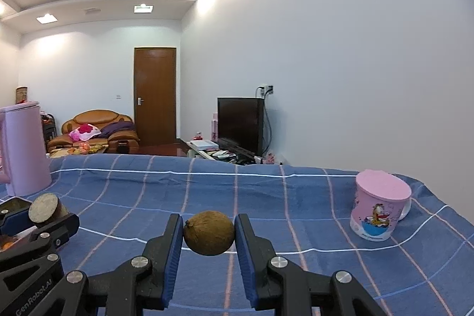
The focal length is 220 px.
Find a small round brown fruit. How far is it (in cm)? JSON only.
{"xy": [208, 232], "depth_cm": 10.9}
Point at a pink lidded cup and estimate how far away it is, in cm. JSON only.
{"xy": [380, 205], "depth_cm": 22.9}
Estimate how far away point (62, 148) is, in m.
2.763
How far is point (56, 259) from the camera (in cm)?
9.2
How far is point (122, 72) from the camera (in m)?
3.783
